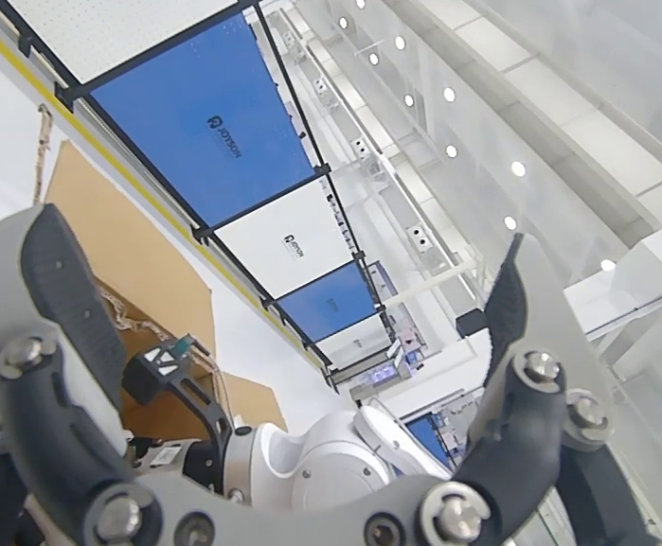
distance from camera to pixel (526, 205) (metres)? approx. 8.868 m
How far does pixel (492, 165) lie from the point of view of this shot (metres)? approx. 9.028 m
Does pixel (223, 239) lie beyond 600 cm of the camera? no
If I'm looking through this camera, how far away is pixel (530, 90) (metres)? approx. 7.953 m
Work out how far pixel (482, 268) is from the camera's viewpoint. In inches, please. approx. 356.0 in
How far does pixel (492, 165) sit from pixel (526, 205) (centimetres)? approx. 101.5 cm
